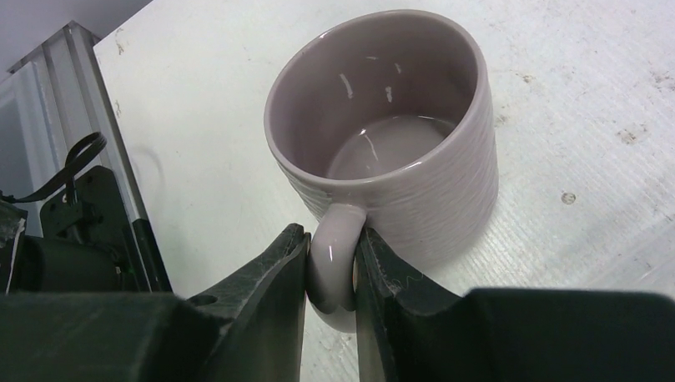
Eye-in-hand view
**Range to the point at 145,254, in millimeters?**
259

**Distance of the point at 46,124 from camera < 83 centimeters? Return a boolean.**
True

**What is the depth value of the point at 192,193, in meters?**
0.270

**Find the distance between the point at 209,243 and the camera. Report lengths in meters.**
0.252

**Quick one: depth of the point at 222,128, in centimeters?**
28.0

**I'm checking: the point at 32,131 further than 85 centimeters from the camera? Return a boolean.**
False

